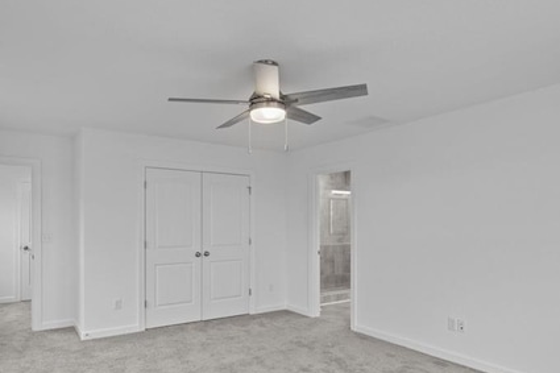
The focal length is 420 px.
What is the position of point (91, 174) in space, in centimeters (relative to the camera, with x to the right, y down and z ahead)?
(-214, -13, 469)

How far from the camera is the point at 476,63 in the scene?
9.61 ft

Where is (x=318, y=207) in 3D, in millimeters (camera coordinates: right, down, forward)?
(520, 302, 5796)

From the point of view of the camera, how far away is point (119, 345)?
14.0 ft

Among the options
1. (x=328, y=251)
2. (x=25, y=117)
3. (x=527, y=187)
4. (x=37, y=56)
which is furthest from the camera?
(x=328, y=251)

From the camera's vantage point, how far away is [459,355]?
3.88 meters

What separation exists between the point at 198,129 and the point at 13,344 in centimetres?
305

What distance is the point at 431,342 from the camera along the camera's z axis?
4.14 m

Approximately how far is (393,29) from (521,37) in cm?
76

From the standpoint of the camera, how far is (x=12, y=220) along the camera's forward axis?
6.57 meters

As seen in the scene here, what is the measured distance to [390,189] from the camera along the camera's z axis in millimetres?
4703

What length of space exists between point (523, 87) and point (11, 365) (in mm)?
4973

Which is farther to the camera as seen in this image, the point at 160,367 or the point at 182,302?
the point at 182,302

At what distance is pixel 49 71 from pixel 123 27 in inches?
39.9

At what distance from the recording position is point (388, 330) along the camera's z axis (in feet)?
15.1

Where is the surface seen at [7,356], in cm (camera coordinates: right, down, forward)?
(-265, 165, 386)

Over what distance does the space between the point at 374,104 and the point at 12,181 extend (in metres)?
5.87

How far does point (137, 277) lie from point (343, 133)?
118 inches

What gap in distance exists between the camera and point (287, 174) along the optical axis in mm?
6296

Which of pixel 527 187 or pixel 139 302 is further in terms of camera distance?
pixel 139 302

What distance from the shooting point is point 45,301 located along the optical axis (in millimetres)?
4883

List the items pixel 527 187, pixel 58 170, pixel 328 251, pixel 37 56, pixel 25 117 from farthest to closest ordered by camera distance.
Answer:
pixel 328 251, pixel 58 170, pixel 25 117, pixel 527 187, pixel 37 56

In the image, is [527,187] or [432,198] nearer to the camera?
[527,187]
